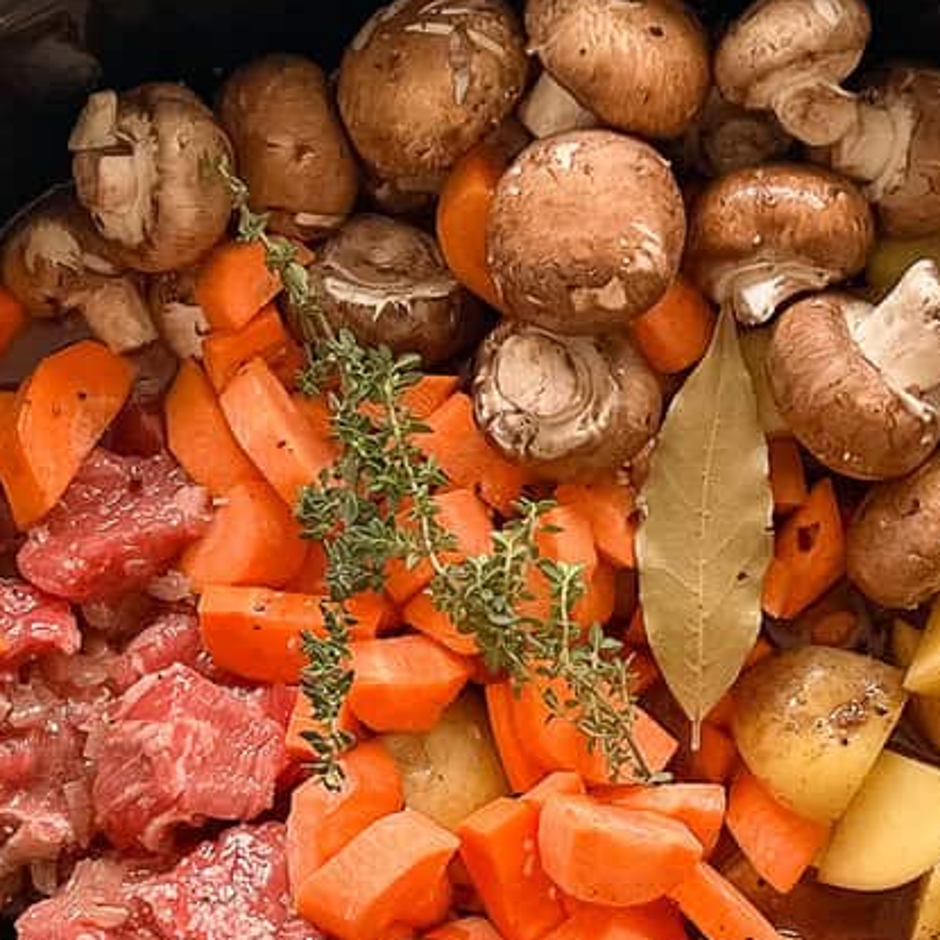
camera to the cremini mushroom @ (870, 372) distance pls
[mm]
Relative to the camera, the cremini mushroom @ (870, 372) sits at a depth of 528 millimetres.

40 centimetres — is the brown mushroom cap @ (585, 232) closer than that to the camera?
nope

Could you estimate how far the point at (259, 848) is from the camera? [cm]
The distance from the camera to the point at (259, 848) is 53.7 centimetres.

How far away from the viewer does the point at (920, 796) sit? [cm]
The point at (920, 796) is at a depth of 54.7 centimetres.

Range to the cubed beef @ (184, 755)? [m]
From the lens, the cubed beef @ (184, 755) is about 0.541 metres away.

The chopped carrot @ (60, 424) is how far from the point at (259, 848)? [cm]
The estimated distance from the chopped carrot @ (60, 424) to the point at (259, 848) is 9.4 centimetres.

